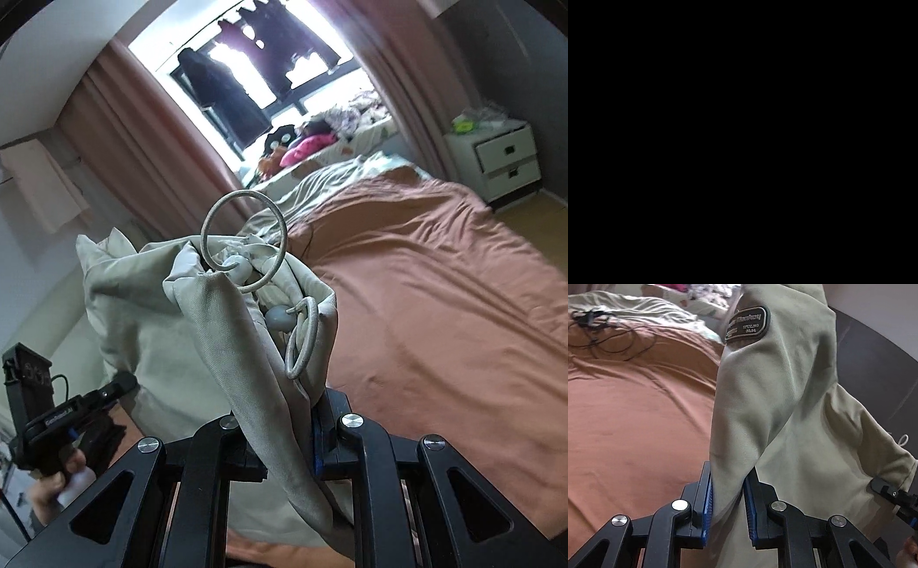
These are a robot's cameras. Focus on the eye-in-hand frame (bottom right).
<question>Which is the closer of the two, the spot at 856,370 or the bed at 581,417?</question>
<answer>the bed at 581,417</answer>
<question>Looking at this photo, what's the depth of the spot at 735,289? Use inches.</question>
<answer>64.9 in</answer>
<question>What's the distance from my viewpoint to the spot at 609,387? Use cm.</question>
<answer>49.9 cm</answer>
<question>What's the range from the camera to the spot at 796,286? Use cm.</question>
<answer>11.7 cm</answer>
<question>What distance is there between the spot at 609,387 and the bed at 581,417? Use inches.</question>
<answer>6.3 in</answer>
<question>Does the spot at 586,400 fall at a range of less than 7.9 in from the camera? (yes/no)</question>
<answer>no</answer>
